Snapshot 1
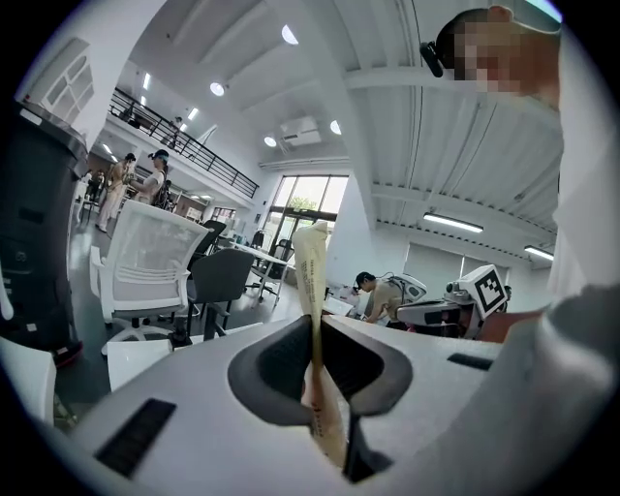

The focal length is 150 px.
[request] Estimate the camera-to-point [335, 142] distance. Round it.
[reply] 15 feet
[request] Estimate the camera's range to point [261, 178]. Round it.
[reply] 22 feet
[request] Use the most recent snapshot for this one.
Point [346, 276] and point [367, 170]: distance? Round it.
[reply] 10 feet
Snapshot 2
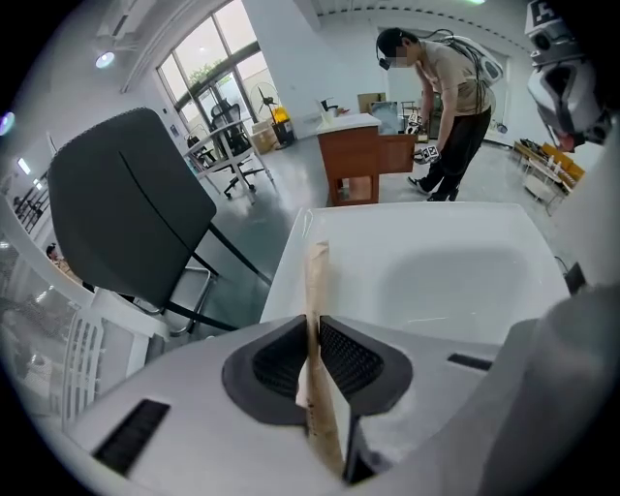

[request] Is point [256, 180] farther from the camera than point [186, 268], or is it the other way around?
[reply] Point [256, 180]
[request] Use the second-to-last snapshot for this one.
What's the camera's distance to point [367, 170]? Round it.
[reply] 6 feet
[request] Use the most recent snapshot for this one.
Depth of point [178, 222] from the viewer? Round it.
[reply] 1 foot
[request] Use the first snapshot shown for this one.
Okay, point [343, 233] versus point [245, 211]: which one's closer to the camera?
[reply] Point [343, 233]
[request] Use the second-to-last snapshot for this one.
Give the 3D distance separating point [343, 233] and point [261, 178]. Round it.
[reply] 17 feet
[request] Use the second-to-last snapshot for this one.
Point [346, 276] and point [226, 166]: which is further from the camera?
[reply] Point [226, 166]
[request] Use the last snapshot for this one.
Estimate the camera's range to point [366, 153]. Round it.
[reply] 3 feet
